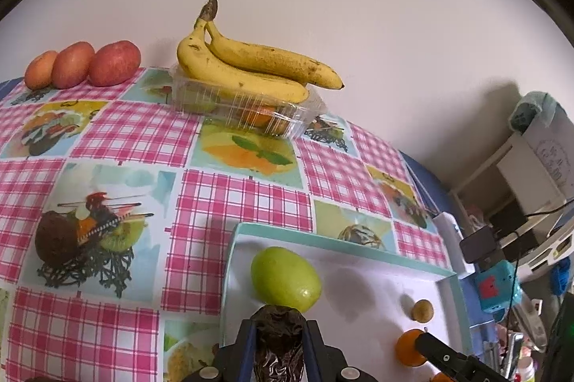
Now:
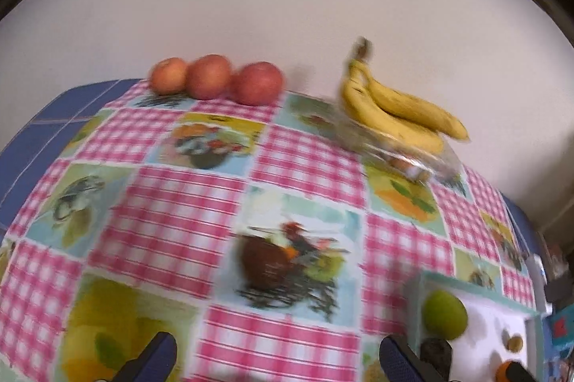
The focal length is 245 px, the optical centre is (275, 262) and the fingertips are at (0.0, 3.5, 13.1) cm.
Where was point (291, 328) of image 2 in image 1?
[80, 306]
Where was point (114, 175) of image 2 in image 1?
out of view
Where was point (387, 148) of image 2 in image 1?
[231, 102]
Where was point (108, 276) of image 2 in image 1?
out of view
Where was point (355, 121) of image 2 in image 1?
[191, 79]
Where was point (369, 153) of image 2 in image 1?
[213, 111]
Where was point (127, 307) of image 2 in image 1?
out of view
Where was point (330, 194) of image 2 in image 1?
[146, 157]
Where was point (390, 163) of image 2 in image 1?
[238, 119]
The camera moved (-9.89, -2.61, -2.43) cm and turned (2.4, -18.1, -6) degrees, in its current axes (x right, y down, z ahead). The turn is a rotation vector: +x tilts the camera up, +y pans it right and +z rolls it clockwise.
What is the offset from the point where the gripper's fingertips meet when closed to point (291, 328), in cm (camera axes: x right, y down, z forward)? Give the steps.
Same point in image 1: (80, 306)
Lens distortion: too large to triangulate
Depth by eye ≈ 17.9 cm
Right of the camera ≈ 1.2 cm
Down from the camera ≈ 5.0 cm
From the fingertips = (right, down, depth) − fingertips = (1.2, 5.0, 17.9) − (0.0, 3.5, 13.1) = (1.2, 1.5, 4.8) cm
Between the fingers? no
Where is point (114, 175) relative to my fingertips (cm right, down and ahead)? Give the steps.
Same point in image 1: out of view, so can't triangulate
Depth by eye ≈ 21.4 cm
Right of the camera ≈ -17.7 cm
Down from the camera ≈ -9.5 cm
From the fingertips = (right, down, depth) − fingertips = (-17.7, -9.5, 21.4) − (0.0, 3.5, 13.1) = (-17.7, -13.0, 8.3) cm
Between the fingers? no
